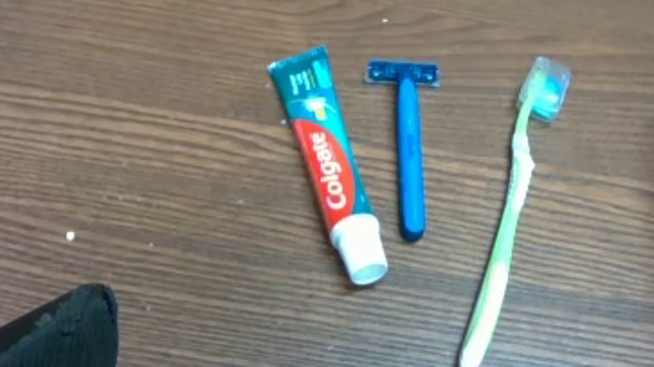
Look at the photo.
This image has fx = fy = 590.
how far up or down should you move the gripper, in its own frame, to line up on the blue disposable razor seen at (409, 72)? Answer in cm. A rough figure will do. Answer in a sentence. In the gripper's frame, the vertical correction needed to align with the blue disposable razor seen at (409, 72) is 6 cm down.
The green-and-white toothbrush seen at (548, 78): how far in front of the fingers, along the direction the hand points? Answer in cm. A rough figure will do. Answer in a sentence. In the pointing direction, the distance still to close between the jaws and the green-and-white toothbrush seen at (548, 78) is 25 cm.
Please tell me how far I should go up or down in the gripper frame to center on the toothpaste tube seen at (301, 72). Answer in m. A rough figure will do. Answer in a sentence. The TCP, moving up or down in the gripper's own frame to center on the toothpaste tube seen at (301, 72), needs to go 0.05 m down.
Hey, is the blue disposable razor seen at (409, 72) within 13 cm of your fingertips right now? no
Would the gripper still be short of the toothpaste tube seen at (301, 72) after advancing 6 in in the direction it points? yes
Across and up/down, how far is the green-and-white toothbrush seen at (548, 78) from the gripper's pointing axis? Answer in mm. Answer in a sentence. Aligning the claw with the green-and-white toothbrush seen at (548, 78) in the gripper's own frame takes 83 mm to the right and 65 mm down.
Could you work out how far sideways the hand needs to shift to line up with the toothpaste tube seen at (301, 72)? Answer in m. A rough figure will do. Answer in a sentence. The TCP must translate sideways to align with the toothpaste tube seen at (301, 72), by 0.06 m to the left.
